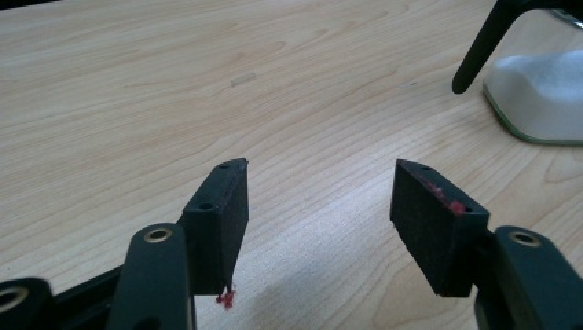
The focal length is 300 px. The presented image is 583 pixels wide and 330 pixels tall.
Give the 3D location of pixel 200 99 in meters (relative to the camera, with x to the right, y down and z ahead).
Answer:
(-0.066, -0.047, 0.213)

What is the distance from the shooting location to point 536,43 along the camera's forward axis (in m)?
0.172

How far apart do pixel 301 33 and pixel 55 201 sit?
9.41 inches

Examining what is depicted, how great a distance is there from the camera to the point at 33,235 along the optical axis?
140 mm

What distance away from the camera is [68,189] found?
15.9 centimetres

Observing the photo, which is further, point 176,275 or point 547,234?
point 547,234

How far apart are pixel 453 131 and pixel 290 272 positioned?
139mm

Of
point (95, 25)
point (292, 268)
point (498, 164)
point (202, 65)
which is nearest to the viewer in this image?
point (292, 268)

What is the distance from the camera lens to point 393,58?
255mm

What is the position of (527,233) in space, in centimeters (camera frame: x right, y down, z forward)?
(5.2, 1.5, 6.5)

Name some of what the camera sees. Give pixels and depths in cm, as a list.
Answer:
- jar [543, 96]: 16.3 cm

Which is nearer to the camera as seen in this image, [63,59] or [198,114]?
[198,114]

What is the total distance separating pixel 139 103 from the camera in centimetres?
21.1

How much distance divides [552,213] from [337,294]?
118 mm

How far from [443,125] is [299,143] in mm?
96

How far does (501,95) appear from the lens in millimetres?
192

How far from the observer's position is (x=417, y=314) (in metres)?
0.116

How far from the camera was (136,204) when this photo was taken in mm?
152
